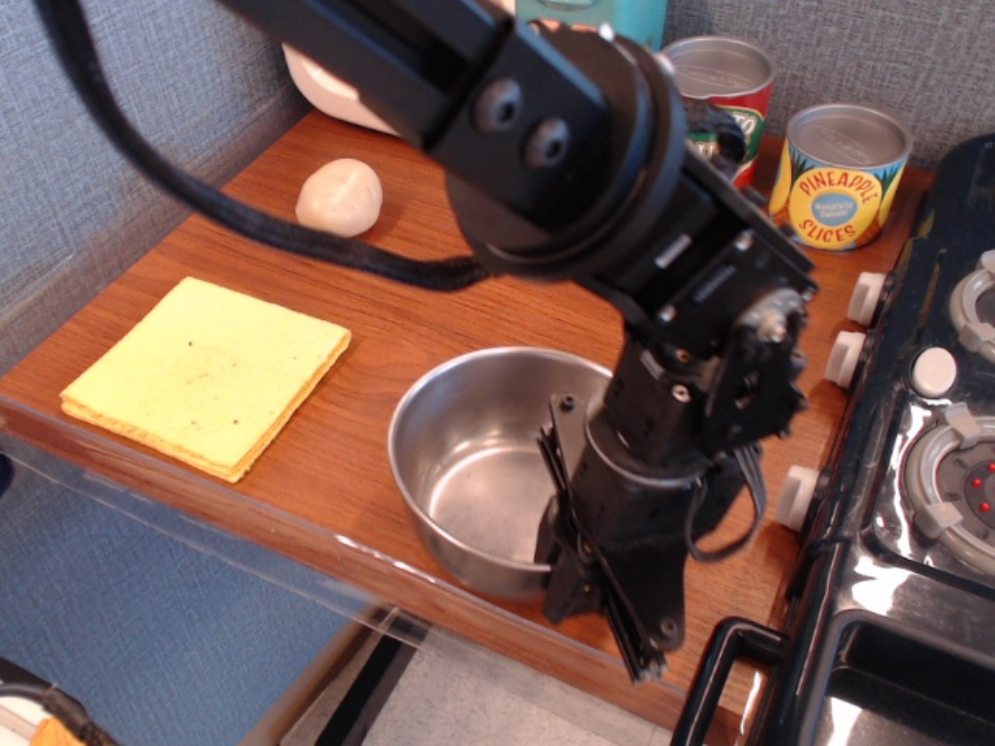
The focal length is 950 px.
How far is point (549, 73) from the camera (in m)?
0.15
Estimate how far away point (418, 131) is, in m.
0.15
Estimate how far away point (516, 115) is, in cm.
14.7
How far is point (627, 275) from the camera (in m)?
0.20
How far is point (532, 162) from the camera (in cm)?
15.5
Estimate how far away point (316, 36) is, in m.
0.12
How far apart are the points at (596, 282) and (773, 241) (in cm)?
4.0
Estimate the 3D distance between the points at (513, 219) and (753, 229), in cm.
6.2
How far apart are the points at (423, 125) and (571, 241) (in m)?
0.04
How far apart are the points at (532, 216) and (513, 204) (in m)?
0.006
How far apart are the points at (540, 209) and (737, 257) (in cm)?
5.8
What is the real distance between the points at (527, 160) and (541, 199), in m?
0.009
